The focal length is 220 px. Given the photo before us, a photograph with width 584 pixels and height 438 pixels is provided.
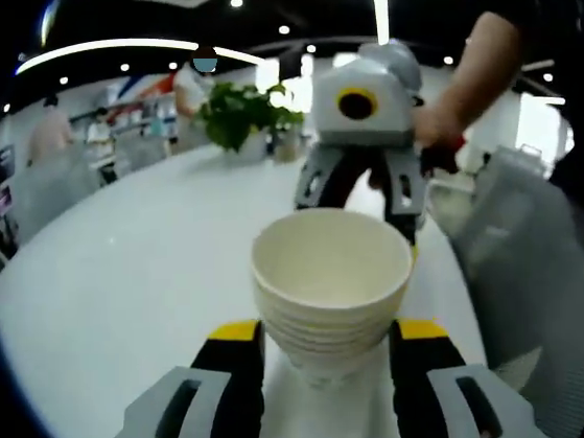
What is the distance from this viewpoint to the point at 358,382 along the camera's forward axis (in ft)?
0.43

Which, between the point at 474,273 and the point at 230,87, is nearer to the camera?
the point at 474,273

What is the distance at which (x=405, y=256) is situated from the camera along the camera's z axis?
0.304ft

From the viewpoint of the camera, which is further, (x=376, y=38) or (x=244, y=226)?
(x=376, y=38)

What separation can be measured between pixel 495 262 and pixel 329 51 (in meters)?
5.57

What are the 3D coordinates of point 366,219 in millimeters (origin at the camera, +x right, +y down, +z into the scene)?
(41, 0, 118)

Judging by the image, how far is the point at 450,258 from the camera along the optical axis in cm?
24.8

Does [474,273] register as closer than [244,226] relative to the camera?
Yes

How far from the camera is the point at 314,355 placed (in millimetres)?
84

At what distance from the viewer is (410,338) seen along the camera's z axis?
7.5 cm

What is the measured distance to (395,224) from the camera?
0.14 meters

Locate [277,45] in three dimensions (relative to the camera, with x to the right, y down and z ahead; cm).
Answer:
(-49.7, -400.9, 400.9)

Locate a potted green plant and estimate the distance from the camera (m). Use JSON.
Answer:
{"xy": [238, 115], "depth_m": 0.620}

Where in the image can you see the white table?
[121,303]

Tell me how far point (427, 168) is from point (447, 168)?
0.04 meters

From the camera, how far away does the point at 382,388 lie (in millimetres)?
122

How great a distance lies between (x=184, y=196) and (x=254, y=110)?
336 mm

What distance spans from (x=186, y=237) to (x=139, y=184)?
0.54 metres

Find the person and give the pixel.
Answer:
(487, 63)

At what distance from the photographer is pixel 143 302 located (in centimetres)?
20.7
